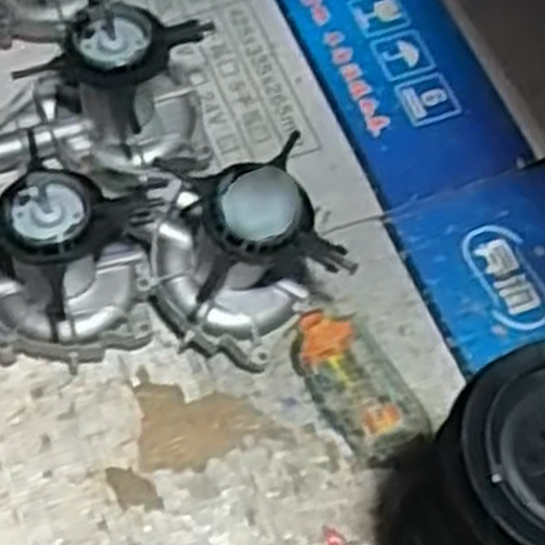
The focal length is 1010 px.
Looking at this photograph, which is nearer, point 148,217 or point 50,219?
point 50,219

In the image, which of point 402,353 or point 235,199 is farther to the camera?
point 402,353

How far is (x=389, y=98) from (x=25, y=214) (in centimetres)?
30.4

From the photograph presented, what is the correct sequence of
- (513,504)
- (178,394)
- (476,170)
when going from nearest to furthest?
(513,504) → (178,394) → (476,170)

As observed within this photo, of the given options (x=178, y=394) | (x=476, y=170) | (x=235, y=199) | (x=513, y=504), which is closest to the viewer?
(x=513, y=504)

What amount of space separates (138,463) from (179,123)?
0.241 m

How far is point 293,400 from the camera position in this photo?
64.3 centimetres

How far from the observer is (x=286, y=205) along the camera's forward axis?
1.929 feet

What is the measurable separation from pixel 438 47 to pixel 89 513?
1.426 feet

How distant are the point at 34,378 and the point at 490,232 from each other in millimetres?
325

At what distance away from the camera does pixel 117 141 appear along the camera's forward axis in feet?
2.294

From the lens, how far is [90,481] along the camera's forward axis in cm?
60.8

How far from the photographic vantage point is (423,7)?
801mm

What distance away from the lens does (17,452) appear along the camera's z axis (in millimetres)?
613

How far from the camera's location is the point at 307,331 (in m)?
0.669

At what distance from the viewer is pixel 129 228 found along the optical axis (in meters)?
0.655

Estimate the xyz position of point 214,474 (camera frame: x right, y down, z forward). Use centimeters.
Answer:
(-3.5, 12.4, 61.6)

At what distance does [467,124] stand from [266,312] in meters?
0.225

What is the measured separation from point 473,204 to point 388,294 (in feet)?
0.310

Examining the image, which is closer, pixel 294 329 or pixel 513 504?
pixel 513 504

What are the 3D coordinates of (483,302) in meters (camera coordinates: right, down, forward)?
(0.140, 0.020, 0.690)

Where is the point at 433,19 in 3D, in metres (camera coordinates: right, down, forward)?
(0.122, -0.191, 0.799)

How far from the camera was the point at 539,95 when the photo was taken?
85.3 centimetres
